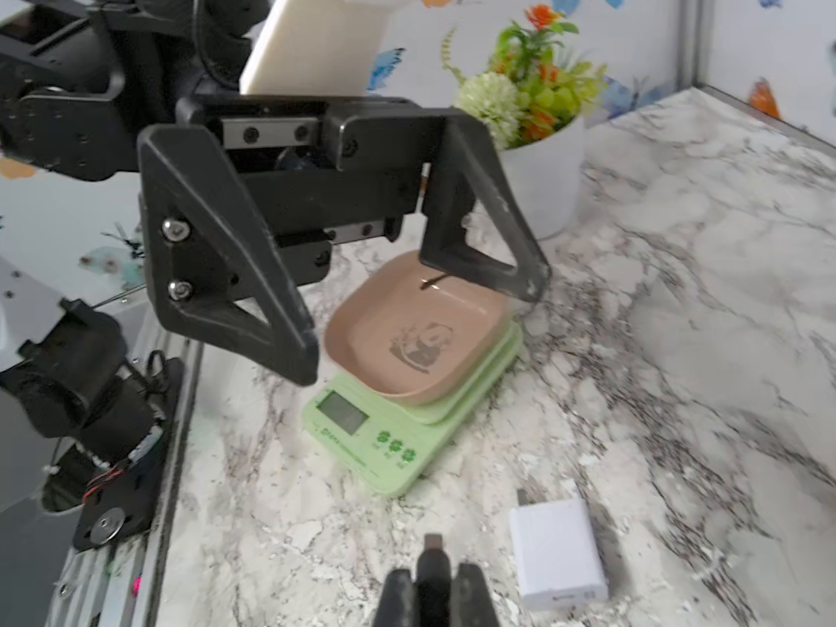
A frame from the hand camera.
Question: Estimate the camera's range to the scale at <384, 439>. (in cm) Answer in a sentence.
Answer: From the viewpoint of this photo, the scale at <384, 439> is 40.1 cm away.

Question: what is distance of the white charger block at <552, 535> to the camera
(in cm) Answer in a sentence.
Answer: The z-distance from the camera to the white charger block at <552, 535> is 30.9 cm.

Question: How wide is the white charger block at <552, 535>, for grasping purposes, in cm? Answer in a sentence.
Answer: The real width of the white charger block at <552, 535> is roughly 4.8 cm.

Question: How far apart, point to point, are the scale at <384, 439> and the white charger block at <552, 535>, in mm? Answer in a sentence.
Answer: The segment joining the scale at <384, 439> and the white charger block at <552, 535> has a length of 148 mm.

